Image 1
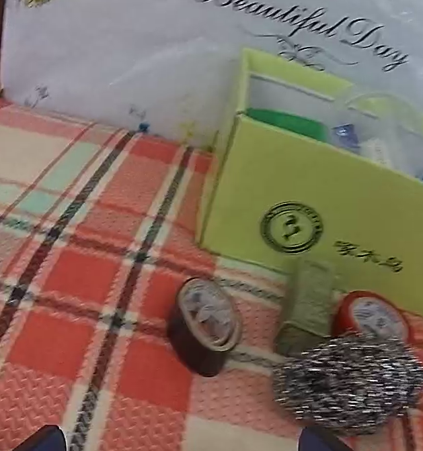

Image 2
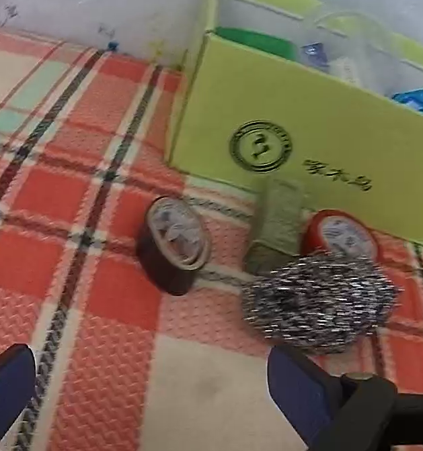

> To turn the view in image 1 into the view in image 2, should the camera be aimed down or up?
down
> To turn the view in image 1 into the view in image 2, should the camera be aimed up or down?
down
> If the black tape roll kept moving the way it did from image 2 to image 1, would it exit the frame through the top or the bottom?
the bottom
